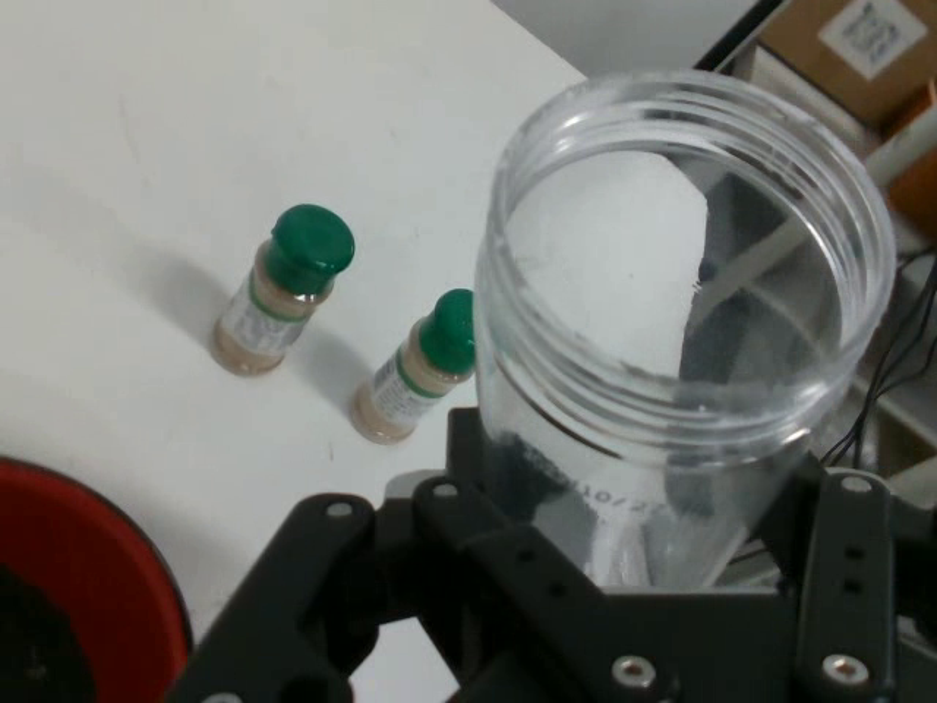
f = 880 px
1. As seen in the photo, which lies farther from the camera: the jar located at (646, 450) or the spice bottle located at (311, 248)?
spice bottle
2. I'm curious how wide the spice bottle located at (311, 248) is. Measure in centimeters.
3.3
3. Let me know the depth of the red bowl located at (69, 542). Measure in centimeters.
33.1
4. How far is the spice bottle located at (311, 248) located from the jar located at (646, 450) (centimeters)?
26.5
